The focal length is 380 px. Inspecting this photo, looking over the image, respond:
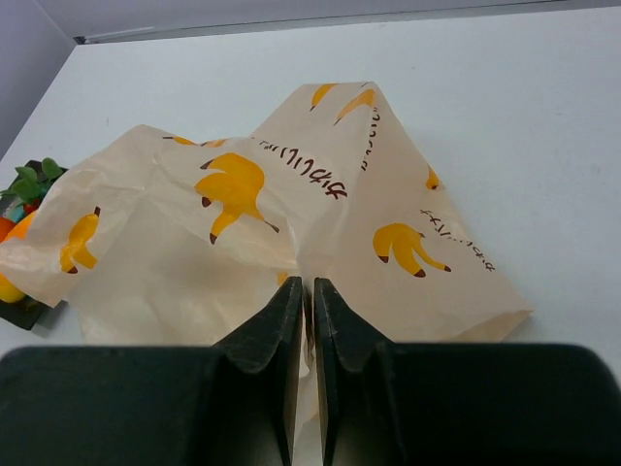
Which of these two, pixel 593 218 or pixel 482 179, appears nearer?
pixel 593 218

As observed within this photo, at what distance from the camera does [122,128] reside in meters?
0.574

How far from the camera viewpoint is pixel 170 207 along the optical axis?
20.8 centimetres

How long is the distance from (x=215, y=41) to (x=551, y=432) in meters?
0.687

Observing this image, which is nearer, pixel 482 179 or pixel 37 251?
pixel 37 251

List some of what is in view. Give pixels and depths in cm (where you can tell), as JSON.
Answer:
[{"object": "fruits", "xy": [23, 225]}, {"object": "bag", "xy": [320, 194], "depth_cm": 16.4}]

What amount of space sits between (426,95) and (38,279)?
427mm

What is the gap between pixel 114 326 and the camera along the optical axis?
0.345 meters

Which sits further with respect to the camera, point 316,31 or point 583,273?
point 316,31

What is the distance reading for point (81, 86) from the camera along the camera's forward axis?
25.97 inches

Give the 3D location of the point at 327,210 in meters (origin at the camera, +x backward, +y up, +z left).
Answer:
(-0.155, 0.009, -0.008)

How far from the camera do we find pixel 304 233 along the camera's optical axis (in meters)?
0.148

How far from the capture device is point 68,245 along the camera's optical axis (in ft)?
0.839

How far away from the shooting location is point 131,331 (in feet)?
1.122

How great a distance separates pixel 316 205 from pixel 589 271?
0.291 metres

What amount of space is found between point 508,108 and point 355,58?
208 mm

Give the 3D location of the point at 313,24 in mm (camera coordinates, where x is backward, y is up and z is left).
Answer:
(-580, 315, -11)

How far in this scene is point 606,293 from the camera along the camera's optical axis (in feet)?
1.021
